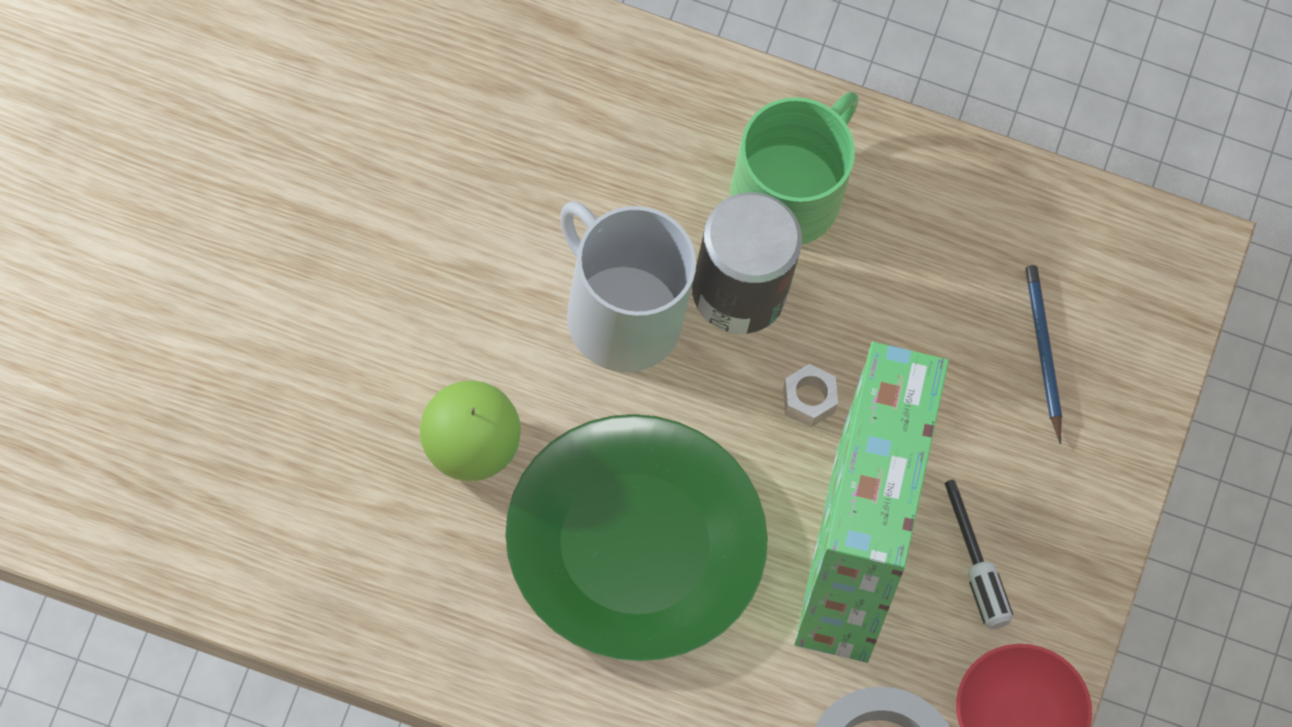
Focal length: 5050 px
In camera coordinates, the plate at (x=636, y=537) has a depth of 381 cm.
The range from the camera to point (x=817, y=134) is 391 cm.
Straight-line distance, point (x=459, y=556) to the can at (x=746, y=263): 31 cm.
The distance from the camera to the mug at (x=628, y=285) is 389 cm.
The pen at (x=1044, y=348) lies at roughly 389 cm from the camera.
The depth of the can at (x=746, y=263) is 379 cm.
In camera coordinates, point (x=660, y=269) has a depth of 387 cm.
